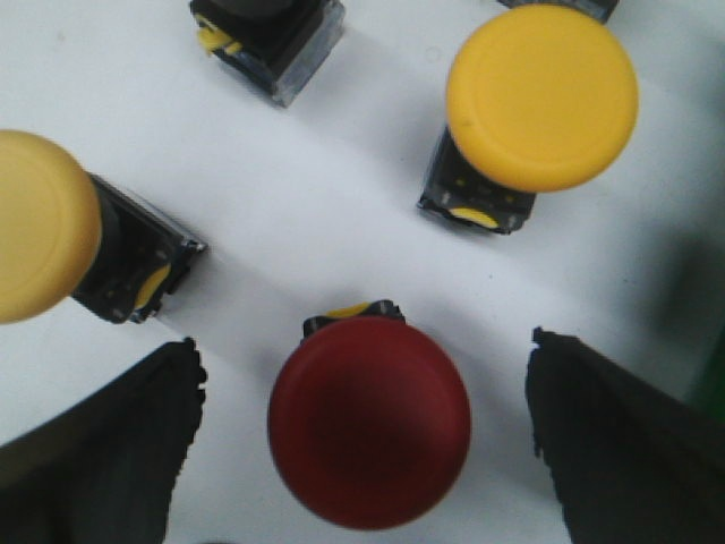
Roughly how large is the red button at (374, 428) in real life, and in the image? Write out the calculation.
Actual size ≈ 3.8 cm
Edges: (296, 350), (442, 496)
Size in pixels = √((442 - 296)² + (496 - 350)²) = 206 px
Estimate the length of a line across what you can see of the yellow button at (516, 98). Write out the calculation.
Actual size ≈ 3.8 cm
Edges: (448, 98), (637, 98)
Size in pixels = 637 - 448 = 189 px
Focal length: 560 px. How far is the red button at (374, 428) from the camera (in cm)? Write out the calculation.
Distance = focal length × actual size / size in pixels = 560 × 3.8 / 206 = 10.3 cm
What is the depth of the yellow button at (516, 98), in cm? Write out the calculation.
Distance = focal length × actual size / size in pixels = 560 × 3.8 / 189 = 11.3 cm
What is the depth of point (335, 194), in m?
0.186
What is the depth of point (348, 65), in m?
0.191
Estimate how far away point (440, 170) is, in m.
0.148
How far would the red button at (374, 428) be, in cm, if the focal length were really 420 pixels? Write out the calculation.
Distance = focal length × actual size / size in pixels = 420 × 3.8 / 206 = 7.7 cm
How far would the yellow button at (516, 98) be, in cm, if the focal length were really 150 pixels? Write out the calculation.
Distance = focal length × actual size / size in pixels = 150 × 3.8 / 189 = 3.0 cm
